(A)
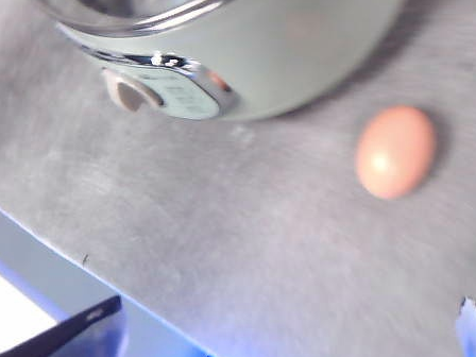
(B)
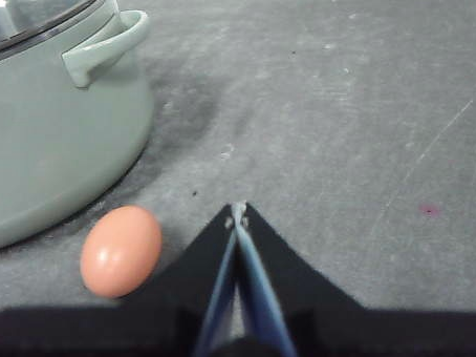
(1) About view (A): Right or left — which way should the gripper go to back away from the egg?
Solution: left
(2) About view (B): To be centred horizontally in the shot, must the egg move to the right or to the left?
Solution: right
